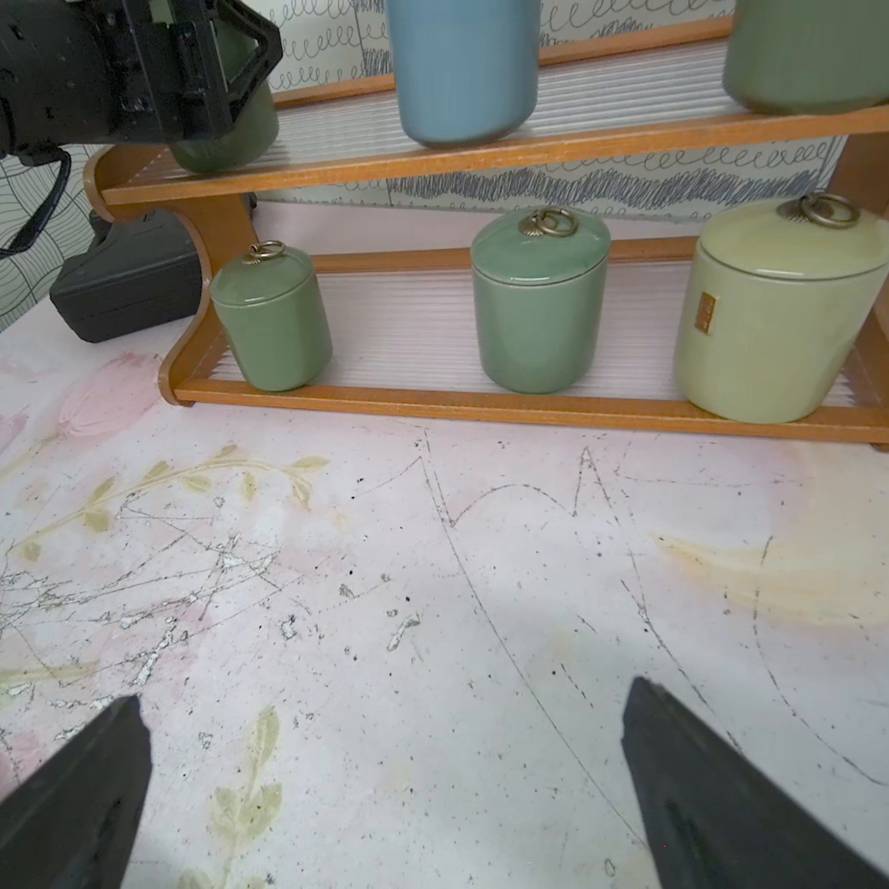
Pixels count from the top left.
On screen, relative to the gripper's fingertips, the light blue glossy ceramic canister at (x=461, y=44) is higher.
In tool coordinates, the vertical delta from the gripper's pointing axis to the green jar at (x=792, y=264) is 5.1 cm up.
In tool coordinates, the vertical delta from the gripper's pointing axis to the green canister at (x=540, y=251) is 4.9 cm up.
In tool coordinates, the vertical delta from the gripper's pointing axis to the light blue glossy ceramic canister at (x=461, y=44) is 13.5 cm up.
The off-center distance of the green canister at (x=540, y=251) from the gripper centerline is 8.6 cm right.
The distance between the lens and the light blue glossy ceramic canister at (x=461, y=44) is 22.9 cm.
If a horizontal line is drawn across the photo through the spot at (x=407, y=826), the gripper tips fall above it.
